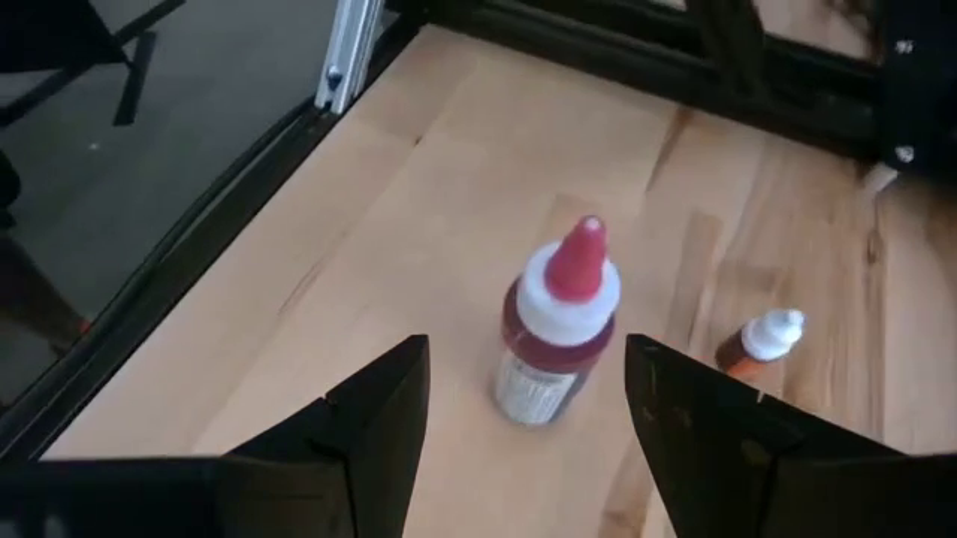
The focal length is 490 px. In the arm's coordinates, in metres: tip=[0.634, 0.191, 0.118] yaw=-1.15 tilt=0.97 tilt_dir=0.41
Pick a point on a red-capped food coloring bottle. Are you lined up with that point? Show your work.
Red-capped food coloring bottle: at (557, 336)
Spot straight below the gripper: (505, 469)
Offset right in the picture: about 0.010 m
Offset up in the picture: about 0.014 m
Picture right, in the arm's axes = (cos(yaw), sin(yaw)) = (cos(-1.15), sin(-1.15)) = (0.408, -0.913)
Picture up, in the arm's axes = (-sin(yaw), cos(yaw)) = (0.913, 0.408)
Move = offset right * picture right + offset up * picture up = 0.010 * (0.408, -0.913) + 0.014 * (0.913, 0.408) = (0.017, -0.003) m
Goal = tip + move = (0.634, 0.191) + (0.017, -0.003) = (0.651, 0.188) m
Distance to move = sqrt(0.017^2 + (-0.003)^2) = 0.017 m
Lined up (within 0.02 m)? 0.017 < 0.02, so yes
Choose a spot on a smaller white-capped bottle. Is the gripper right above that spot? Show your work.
Smaller white-capped bottle: at (755, 347)
Spot straight below the gripper: (505, 469)
Offset right in the picture: about 0.102 m
Offset up in the picture: about 0.041 m
Picture right, in the arm's axes = (cos(yaw), sin(yaw)) = (cos(-1.15), sin(-1.15)) = (0.408, -0.913)
Picture up, in the arm's axes = (-sin(yaw), cos(yaw)) = (0.913, 0.408)
Move = offset right * picture right + offset up * picture up = 0.102 * (0.408, -0.913) + 0.041 * (0.913, 0.408) = (0.079, -0.076) m
Goal = tip + move = (0.634, 0.191) + (0.079, -0.076) = (0.713, 0.115) m
Distance to move = sqrt(0.079^2 + (-0.076)^2) = 0.110 m
Lined up (within 0.02 m)? 0.110 >= 0.02, so no
